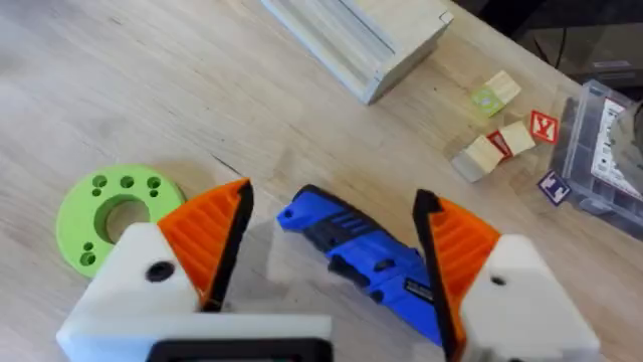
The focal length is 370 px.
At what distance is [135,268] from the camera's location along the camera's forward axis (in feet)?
0.491

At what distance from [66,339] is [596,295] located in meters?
0.424

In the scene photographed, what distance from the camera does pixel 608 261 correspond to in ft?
1.213

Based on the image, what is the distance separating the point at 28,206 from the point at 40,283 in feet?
0.197

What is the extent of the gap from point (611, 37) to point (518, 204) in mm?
1943

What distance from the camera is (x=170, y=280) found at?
0.481 feet

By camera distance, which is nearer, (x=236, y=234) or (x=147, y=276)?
(x=147, y=276)

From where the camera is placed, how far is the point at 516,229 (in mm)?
360

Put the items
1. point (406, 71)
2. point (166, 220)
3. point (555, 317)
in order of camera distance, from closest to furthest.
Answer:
point (555, 317), point (166, 220), point (406, 71)

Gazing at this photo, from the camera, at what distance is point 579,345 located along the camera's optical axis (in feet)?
0.422

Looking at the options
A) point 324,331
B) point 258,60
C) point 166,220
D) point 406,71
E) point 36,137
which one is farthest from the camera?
point 406,71

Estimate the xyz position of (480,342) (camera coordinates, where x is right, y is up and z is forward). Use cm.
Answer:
(5.4, -5.8, 12.7)

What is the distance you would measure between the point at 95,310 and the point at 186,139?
0.210m

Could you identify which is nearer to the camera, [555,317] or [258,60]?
[555,317]

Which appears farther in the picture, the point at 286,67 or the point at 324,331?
the point at 286,67

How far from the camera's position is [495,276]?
156 mm

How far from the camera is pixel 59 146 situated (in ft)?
0.987

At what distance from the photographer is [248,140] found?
0.335 m

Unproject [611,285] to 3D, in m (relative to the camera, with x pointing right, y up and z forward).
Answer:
(0.281, -0.108, 0.362)

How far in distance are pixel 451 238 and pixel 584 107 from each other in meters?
0.317

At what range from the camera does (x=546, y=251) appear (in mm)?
359

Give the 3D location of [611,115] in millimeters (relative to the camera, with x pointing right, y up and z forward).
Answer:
(299, 63, 385)

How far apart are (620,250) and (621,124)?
129 millimetres
